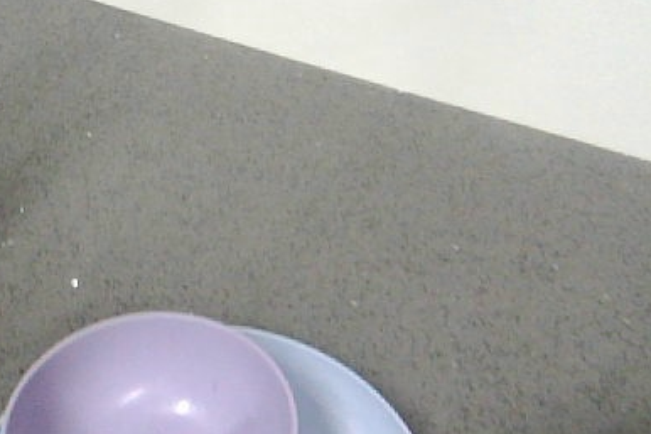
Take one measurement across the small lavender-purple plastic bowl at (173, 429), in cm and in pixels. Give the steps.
True size ≈ 13.1 cm
Edge pixels: (0, 432), (295, 428)
Apparent size = sqrt((295 - 0)^2 + (432 - 428)^2) = 295 px
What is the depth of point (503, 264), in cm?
51.9
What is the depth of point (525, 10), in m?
0.551
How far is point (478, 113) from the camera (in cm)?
61.6
